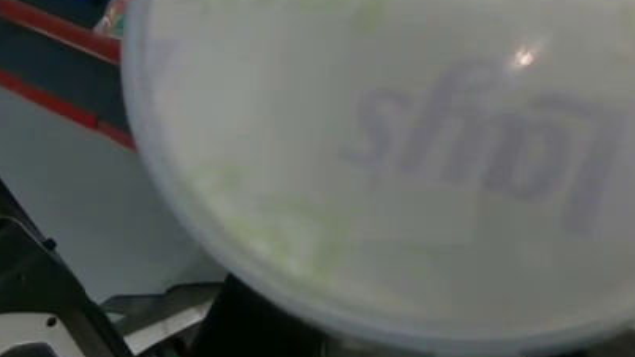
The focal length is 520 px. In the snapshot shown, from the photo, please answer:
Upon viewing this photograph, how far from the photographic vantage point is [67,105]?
1337 millimetres

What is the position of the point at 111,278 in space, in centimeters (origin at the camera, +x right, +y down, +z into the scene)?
(-47.2, 23.0, 127.0)

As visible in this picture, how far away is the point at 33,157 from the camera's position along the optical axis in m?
1.399

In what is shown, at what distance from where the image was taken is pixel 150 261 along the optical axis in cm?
126.3

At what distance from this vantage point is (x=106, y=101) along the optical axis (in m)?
1.311

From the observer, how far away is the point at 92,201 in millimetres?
1334

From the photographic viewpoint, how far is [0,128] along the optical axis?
1.439m

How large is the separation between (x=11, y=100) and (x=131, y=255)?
567mm

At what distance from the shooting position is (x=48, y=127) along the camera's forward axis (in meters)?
1.410

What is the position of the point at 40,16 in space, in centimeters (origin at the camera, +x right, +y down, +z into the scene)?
(-46.6, -27.6, 91.4)

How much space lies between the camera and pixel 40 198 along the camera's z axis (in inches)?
53.74

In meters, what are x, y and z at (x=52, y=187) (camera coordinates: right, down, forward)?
(-0.652, 0.019, 1.365)

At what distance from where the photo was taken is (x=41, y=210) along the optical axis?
1.353 meters
